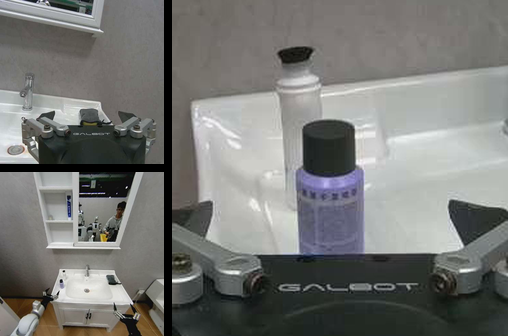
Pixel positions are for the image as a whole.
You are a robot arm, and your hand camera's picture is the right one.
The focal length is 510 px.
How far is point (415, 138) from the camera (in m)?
0.619
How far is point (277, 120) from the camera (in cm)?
57.4
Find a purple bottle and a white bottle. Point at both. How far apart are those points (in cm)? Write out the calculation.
Purple bottle: at (329, 179), depth ≈ 31.8 cm
White bottle: at (300, 107), depth ≈ 44.2 cm
Difference across the image ≈ 4.6 cm
Depth difference = 44.2 - 31.8 = 12.4 cm
Distance = √(difference across the image² + depth difference²) = √(4.6² + 12.4²) = 13.2 cm
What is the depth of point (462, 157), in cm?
57.7
